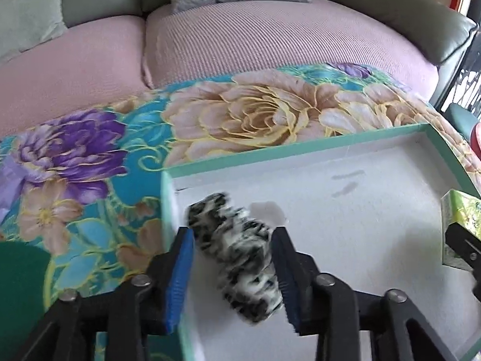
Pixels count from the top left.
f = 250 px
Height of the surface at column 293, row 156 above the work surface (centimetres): 2.0
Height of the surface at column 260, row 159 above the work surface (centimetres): 2.3
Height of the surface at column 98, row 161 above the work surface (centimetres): 0.0
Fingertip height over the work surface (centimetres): 4.9
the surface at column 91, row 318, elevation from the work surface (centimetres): 10.1
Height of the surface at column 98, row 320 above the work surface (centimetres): 9.9
